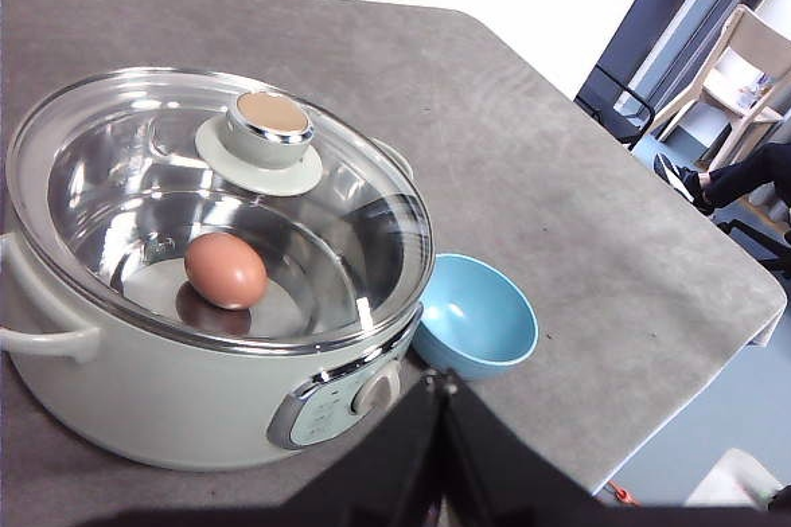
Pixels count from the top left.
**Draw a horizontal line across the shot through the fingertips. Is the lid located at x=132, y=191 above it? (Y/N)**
Y.

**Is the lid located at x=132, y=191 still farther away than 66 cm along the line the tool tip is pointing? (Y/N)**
N

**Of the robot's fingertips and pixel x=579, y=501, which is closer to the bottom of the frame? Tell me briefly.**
Pixel x=579, y=501 is closer to the bottom edge than the robot's fingertips.

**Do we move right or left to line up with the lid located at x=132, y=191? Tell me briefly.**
From the hand's current position, the lid located at x=132, y=191 is to the left.

